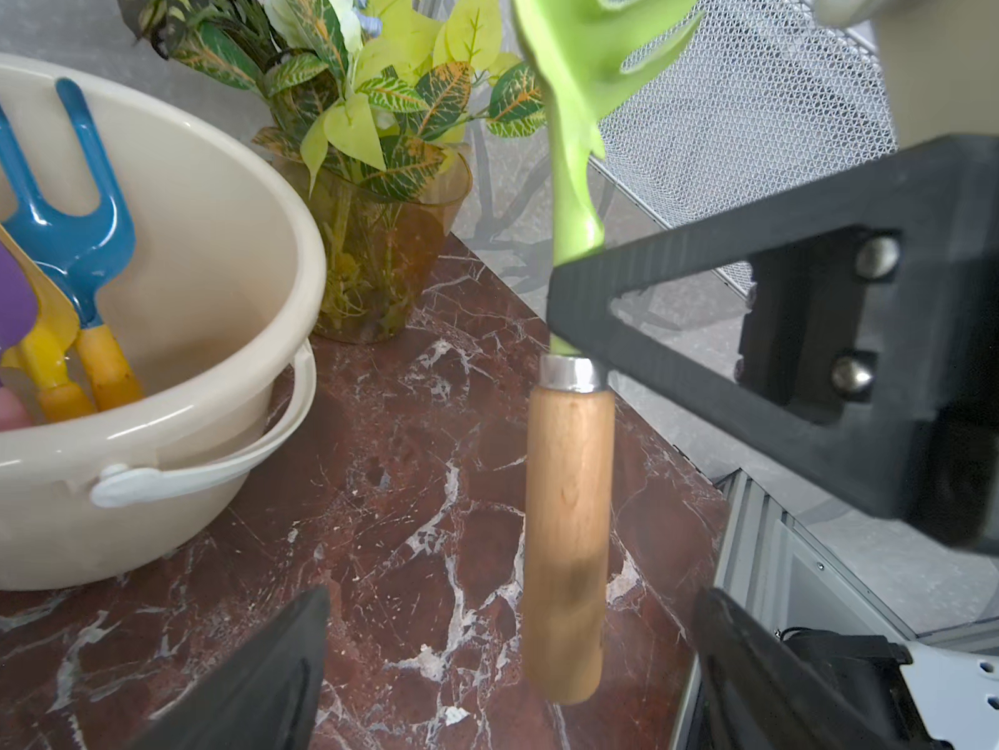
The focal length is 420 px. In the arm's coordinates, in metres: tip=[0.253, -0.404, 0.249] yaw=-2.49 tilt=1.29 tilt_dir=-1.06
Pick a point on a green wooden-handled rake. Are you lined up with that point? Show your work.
Green wooden-handled rake: at (569, 519)
Going straight down, the gripper lands at: (333, 741)
Gap right in the image ≈ 0.011 m
Gap up in the image ≈ 0.017 m
Image right, in the arm's axes = (cos(yaw), sin(yaw)) = (cos(-2.49), sin(-2.49)) = (-0.795, -0.606)
Image up, in the arm's axes = (-sin(yaw), cos(yaw)) = (0.606, -0.795)
Move = gap right × image right + gap up × image up = 0.011 × (-0.795, -0.606) + 0.017 × (0.606, -0.795) = (0.002, -0.020) m
Goal = tip + move = (0.253, -0.404) + (0.002, -0.020) = (0.255, -0.424) m
Length of the move = √(0.002² + (-0.020)²) = 0.02010 m
Lined up (within 0.02 m)? 0.02010 ≥ 0.02, so no
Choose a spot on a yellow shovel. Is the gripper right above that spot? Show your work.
Yellow shovel: at (52, 318)
Going straight down, the gripper lands at: (333, 741)
Gap right in the image ≈ -0.198 m
Gap up in the image ≈ 0.138 m
Image right, in the arm's axes = (cos(yaw), sin(yaw)) = (cos(-2.49), sin(-2.49)) = (-0.795, -0.606)
Image up, in the arm's axes = (-sin(yaw), cos(yaw)) = (0.606, -0.795)
Move = gap right × image right + gap up × image up = -0.198 × (-0.795, -0.606) + 0.138 × (0.606, -0.795) = (0.241, 0.010) m
Goal = tip + move = (0.253, -0.404) + (0.241, 0.010) = (0.494, -0.394) m
Length of the move = √(0.241² + 0.010²) = 0.241 m
Lined up (within 0.02 m)? 0.241 ≥ 0.02, so no
